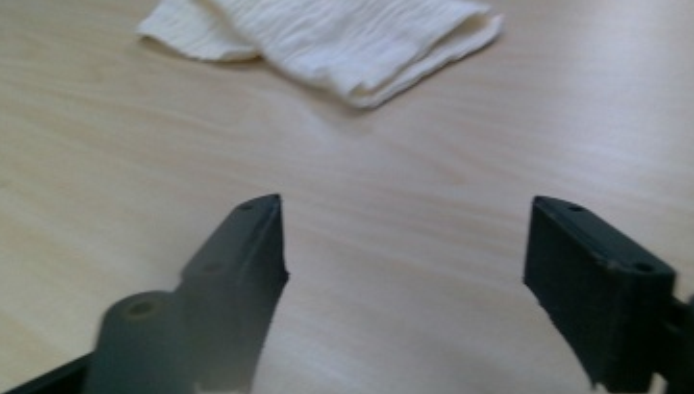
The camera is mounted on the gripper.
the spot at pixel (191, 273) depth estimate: 3 in.
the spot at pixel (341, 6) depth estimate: 10 in.
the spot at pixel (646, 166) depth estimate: 7 in.
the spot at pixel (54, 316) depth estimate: 6 in.
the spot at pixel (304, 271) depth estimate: 6 in.
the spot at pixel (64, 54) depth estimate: 12 in.
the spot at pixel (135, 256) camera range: 7 in.
